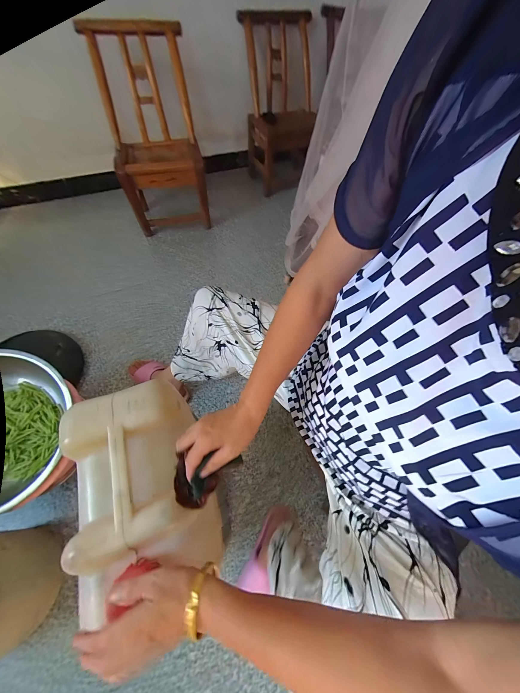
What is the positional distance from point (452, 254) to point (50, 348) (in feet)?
4.415

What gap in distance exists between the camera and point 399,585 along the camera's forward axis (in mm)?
299

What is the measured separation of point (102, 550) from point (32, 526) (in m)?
0.625

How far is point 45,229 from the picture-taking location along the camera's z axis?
1.368 m

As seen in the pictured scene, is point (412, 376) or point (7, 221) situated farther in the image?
point (7, 221)

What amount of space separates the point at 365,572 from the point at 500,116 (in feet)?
1.528

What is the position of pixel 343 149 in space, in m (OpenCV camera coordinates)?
(0.206, -0.485, 0.591)

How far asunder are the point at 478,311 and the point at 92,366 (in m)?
1.056

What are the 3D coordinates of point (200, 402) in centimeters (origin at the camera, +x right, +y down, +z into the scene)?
(-20.5, 19.5, 83.1)

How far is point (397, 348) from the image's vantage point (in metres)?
0.185

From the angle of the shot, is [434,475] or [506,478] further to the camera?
[434,475]

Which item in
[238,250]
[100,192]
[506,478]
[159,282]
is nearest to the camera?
[506,478]

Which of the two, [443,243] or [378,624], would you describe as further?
[378,624]

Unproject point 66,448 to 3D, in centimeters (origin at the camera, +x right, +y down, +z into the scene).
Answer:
(-29.8, 15.8, 37.1)

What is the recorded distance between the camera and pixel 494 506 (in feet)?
0.502

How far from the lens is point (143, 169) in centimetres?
106.5

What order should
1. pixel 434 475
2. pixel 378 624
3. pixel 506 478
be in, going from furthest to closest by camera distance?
pixel 378 624
pixel 434 475
pixel 506 478

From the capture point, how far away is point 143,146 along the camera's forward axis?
1.164 metres

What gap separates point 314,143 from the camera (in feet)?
2.262

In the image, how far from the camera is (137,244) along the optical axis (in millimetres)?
1256

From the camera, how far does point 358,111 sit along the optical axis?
537 millimetres

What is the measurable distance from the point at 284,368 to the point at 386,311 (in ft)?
0.584

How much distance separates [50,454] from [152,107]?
1.402 metres
